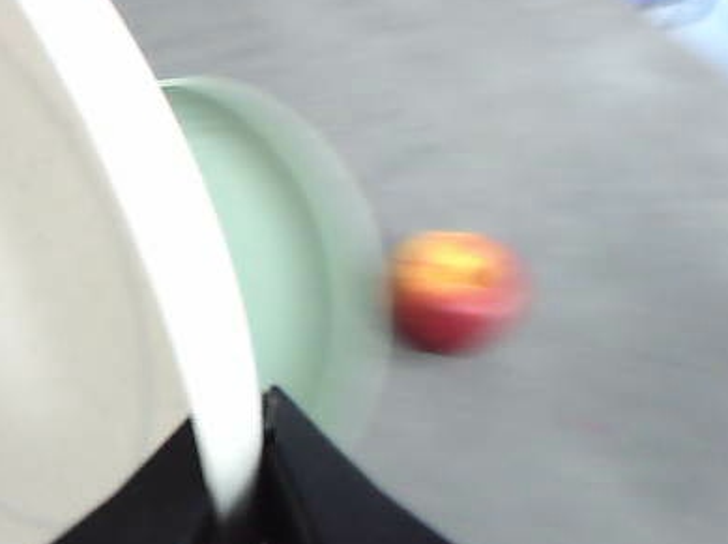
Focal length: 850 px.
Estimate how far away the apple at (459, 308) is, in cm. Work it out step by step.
Physical size ≈ 7.2 cm
Edges: (459, 232), (459, 350)
Size in pixels = 350 − 232 = 118 px
Depth = focal length × physical size / size in pixels = 850 × 7.2 / 118 = 51.9 cm
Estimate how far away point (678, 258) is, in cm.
64.9
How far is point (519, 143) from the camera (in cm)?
69.1
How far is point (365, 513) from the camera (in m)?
0.091
